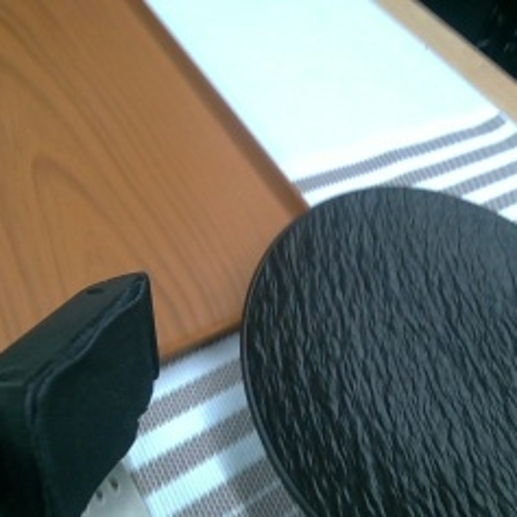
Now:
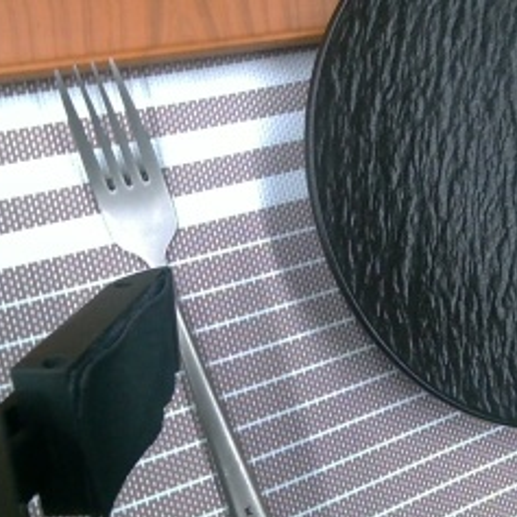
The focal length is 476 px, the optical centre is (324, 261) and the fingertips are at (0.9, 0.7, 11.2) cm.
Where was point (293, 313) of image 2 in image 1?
out of view
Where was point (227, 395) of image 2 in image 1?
out of view
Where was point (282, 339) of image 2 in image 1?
out of view
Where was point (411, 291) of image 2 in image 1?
[386, 508]
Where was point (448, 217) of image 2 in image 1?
[394, 427]
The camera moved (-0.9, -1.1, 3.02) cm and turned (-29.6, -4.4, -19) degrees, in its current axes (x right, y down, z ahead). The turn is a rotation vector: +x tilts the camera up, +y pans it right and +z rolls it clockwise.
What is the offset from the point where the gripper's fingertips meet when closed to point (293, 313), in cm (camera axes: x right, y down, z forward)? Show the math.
In image 1: out of view, so can't triangulate
Depth ≈ 18.2 cm
Right of the camera = (x - centre x) × depth / focal length = (293 - 324) × 18.2 / 476 = -1.2 cm
Down from the camera = (y - centre y) × depth / focal length = (313 - 261) × 18.2 / 476 = 2.0 cm
From the fingertips = (right, down, depth) - fingertips = (-1.2, 2.0, 18.2) - (0.9, 0.7, 11.2) = (-2.1, 1.3, 7.0) cm
Is that point where the fingertips would close? no
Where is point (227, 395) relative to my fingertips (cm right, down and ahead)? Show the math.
In image 1: out of view, so can't triangulate
Depth ≈ 17.4 cm
Right of the camera = (x - centre x) × depth / focal length = (227 - 324) × 17.4 / 476 = -3.5 cm
Down from the camera = (y - centre y) × depth / focal length = (395 - 261) × 17.4 / 476 = 4.9 cm
From the fingertips = (right, down, depth) - fingertips = (-3.5, 4.9, 17.4) - (0.9, 0.7, 11.2) = (-4.4, 4.2, 6.2) cm
Is that point where the fingertips would close? no
